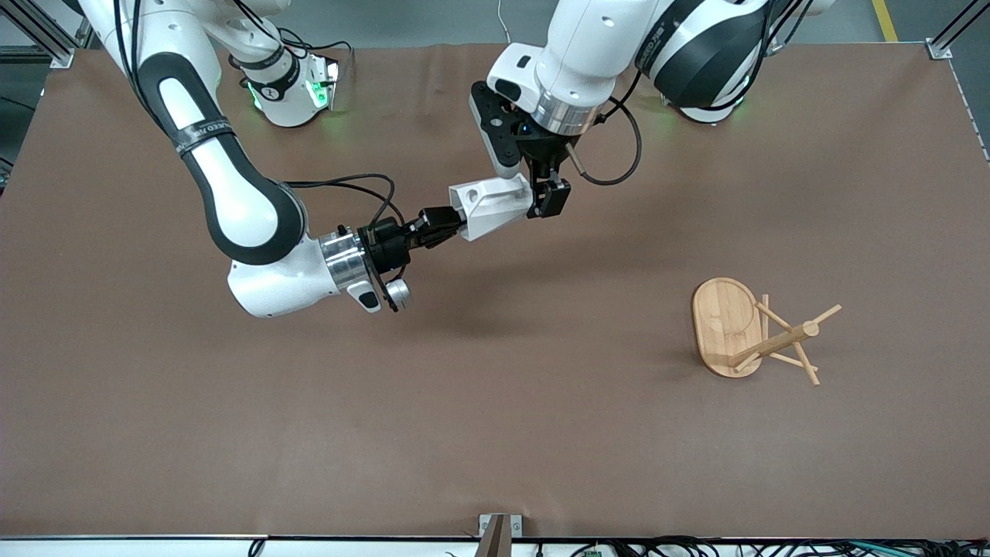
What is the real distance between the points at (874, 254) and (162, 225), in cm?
167.3
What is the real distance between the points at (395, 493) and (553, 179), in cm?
70.7
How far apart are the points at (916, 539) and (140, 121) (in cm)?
197.1
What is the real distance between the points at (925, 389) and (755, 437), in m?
0.376
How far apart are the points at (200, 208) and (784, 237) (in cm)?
139.0
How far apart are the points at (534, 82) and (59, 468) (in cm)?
119.4
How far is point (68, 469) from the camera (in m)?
1.014
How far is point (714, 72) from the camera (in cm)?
48.3
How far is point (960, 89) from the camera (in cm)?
131.5
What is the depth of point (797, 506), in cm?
97.0
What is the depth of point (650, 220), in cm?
119.1
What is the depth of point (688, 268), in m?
1.144
